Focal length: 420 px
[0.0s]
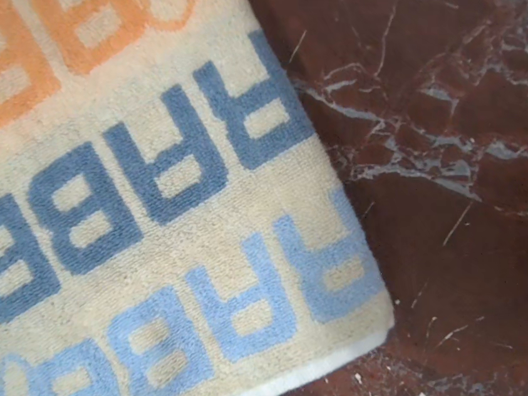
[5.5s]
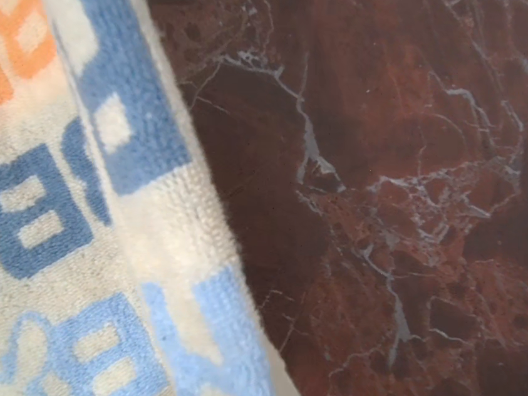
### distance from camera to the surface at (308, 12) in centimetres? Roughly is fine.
21

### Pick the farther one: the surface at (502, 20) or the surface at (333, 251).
surface at (502, 20)

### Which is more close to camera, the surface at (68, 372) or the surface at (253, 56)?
surface at (68, 372)

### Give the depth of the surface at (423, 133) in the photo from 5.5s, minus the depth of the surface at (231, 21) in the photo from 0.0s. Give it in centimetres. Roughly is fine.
5

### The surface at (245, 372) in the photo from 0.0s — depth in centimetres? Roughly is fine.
17

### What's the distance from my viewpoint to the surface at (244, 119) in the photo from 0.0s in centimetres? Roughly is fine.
17

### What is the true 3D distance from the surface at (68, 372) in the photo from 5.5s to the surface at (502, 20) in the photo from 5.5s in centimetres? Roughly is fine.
27

